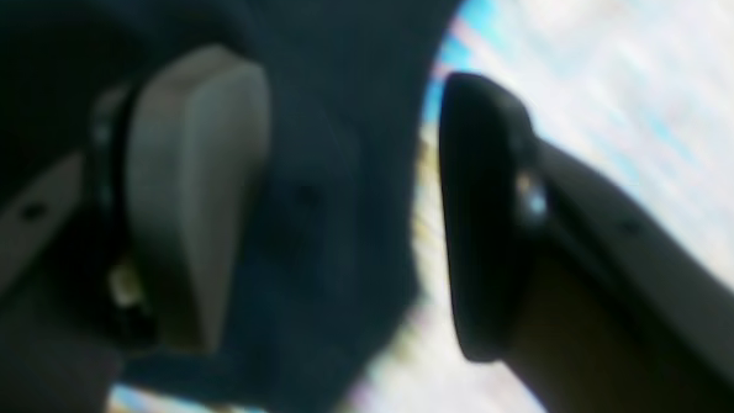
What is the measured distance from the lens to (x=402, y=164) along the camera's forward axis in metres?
0.240

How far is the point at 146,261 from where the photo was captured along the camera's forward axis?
8.9 cm

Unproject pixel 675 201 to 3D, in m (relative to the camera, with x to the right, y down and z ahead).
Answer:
(0.129, -0.003, 0.294)

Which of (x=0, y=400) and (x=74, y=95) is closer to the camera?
(x=0, y=400)

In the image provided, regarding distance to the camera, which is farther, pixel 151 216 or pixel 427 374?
pixel 427 374

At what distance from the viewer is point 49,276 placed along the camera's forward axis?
0.076 meters

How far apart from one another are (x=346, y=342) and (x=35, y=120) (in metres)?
0.134

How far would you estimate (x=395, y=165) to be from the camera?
239 mm

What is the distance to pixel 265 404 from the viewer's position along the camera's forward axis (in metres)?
0.248

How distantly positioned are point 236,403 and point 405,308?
70mm

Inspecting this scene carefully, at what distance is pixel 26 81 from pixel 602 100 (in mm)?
207

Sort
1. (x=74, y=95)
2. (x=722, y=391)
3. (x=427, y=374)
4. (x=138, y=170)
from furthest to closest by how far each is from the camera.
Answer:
1. (x=427, y=374)
2. (x=74, y=95)
3. (x=138, y=170)
4. (x=722, y=391)

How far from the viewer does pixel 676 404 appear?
67 mm

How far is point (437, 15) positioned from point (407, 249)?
8.4 cm

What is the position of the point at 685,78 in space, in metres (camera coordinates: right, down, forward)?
(0.129, -0.053, 0.281)

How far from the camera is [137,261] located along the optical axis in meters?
0.089

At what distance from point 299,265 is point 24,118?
10.3 cm

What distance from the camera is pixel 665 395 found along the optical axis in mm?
68

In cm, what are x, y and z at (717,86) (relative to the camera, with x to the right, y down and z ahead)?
(14.5, -5.0, 28.7)

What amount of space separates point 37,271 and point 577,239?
0.062m

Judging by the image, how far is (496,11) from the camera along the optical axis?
0.244 metres

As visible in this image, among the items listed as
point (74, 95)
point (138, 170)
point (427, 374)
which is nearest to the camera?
point (138, 170)

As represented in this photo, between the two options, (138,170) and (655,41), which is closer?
(138,170)
